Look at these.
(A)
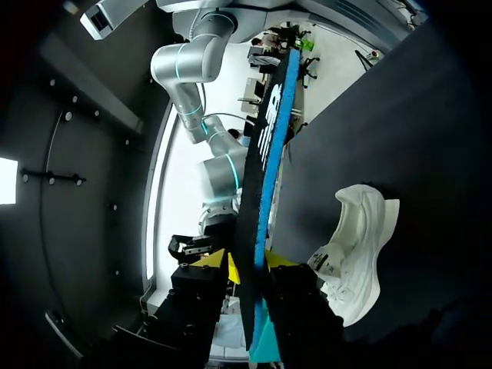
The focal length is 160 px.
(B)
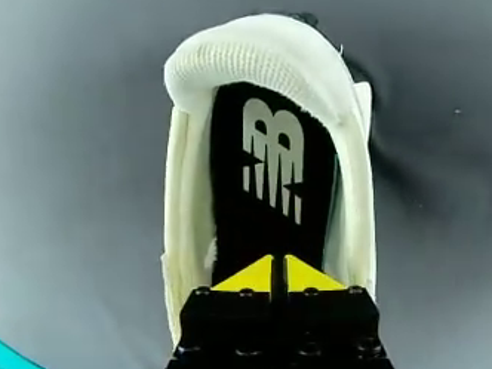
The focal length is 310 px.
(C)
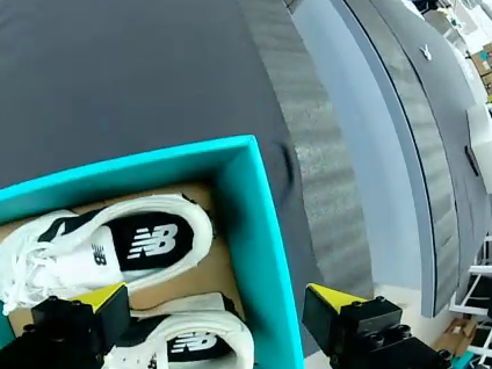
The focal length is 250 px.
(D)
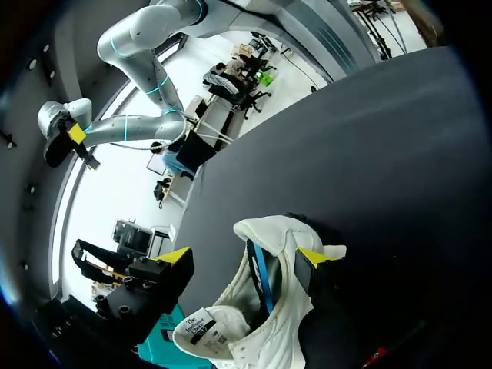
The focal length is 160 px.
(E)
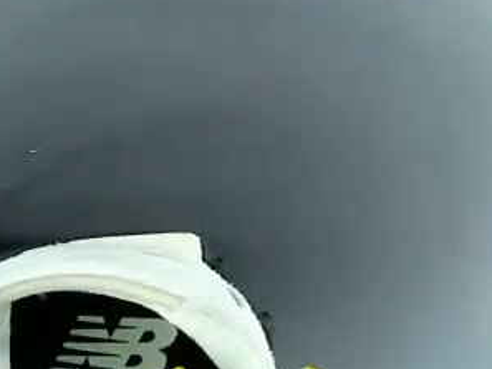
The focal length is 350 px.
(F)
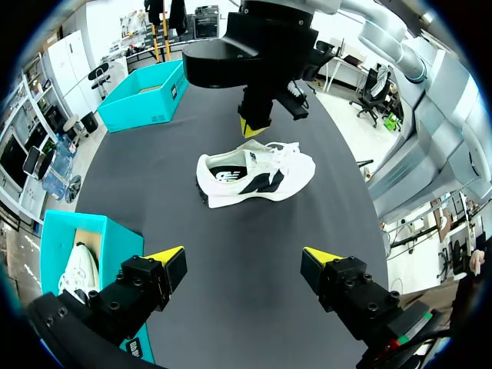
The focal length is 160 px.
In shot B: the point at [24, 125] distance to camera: 0.8 ft
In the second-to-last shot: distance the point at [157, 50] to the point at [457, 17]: 1.0 ft
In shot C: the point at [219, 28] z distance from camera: 1.3 ft
